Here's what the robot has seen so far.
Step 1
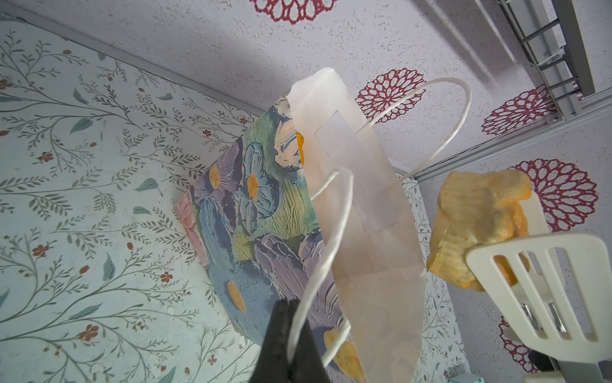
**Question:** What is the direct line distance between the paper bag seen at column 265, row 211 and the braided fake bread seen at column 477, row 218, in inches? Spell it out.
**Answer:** Six inches

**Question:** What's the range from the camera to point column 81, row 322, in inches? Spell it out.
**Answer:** Ten inches

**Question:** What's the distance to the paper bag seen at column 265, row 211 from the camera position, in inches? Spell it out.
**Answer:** Six inches

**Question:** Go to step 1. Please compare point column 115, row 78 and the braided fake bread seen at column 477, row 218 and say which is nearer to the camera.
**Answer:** The braided fake bread seen at column 477, row 218

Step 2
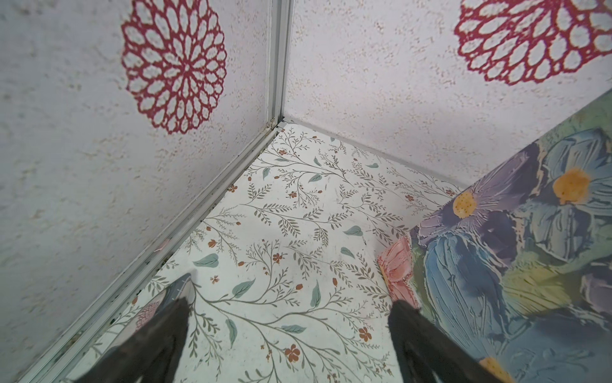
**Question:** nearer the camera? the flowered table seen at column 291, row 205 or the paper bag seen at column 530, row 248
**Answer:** The paper bag

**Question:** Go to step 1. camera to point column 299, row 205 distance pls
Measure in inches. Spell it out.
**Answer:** Five inches

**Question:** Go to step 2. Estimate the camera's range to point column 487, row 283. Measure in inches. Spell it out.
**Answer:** Six inches

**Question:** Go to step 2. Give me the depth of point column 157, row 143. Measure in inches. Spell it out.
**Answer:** Twelve inches

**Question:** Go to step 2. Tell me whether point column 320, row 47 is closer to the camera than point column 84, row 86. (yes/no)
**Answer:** No

